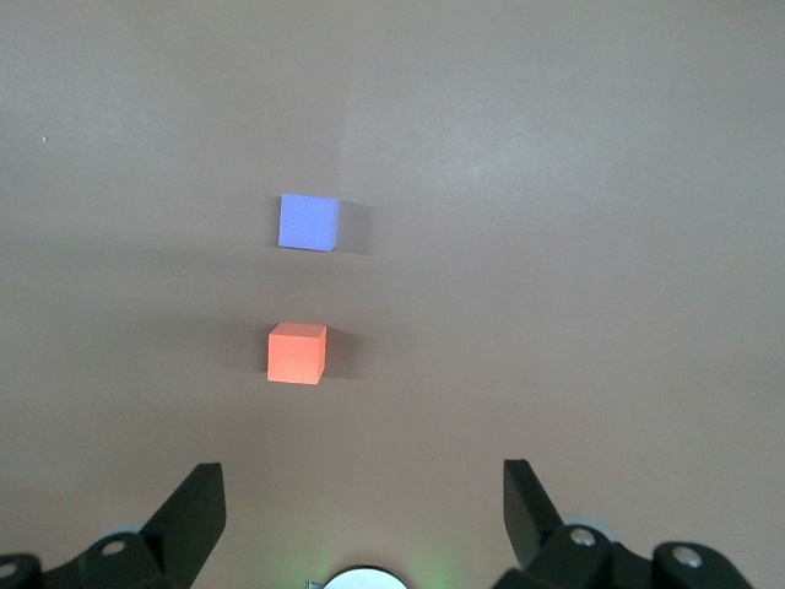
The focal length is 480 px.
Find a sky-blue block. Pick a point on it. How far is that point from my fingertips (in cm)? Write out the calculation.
Where the fingertips would meet: pixel (364, 469), depth ≈ 16.4 cm
Sky-blue block: pixel (309, 217), depth ≈ 54.4 cm
Ahead = object depth - fingertip depth = 54.4 - 16.4 = 38.0 cm
Right of the fingertips ≈ -8.8 cm
Down from the fingertips ≈ -15.0 cm
Distance = √(ahead² + right² + down²) = √(38.0² + (-8.8)² + (-15.0)²) = 41.8 cm
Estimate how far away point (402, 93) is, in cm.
57.0
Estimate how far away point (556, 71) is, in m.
0.561
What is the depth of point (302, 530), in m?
0.701
